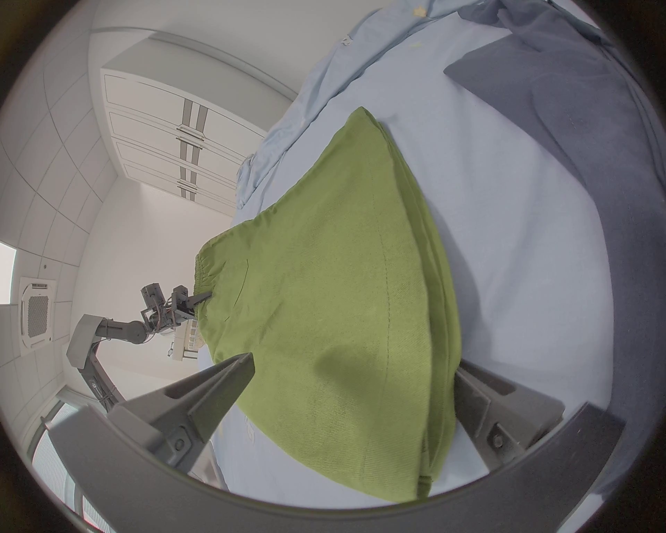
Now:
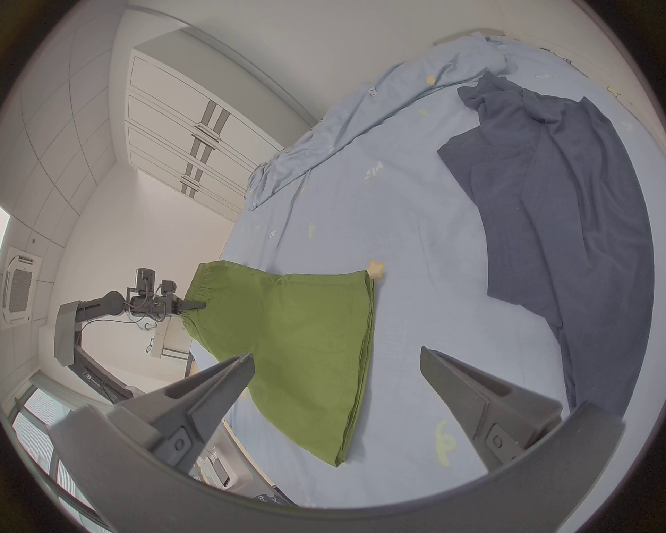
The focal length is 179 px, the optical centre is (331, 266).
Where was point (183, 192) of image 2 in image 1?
[183, 196]
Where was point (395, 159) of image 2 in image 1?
[376, 106]
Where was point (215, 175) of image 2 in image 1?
[209, 175]
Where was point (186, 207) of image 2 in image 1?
[189, 210]
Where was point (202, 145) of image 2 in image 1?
[189, 146]
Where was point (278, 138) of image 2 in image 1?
[264, 125]
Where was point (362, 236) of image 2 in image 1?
hidden
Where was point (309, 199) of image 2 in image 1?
[276, 190]
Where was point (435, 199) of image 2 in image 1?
[459, 155]
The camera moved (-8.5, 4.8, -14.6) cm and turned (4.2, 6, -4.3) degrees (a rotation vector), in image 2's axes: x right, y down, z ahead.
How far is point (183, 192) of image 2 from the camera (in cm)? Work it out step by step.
Match in image 1: (183, 196)
Lens distortion: too large to triangulate
Depth by eye ~ 176.1 cm
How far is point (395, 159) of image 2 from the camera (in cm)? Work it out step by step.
Match in image 1: (376, 106)
Lens distortion: too large to triangulate
Depth by eye ~ 33.6 cm
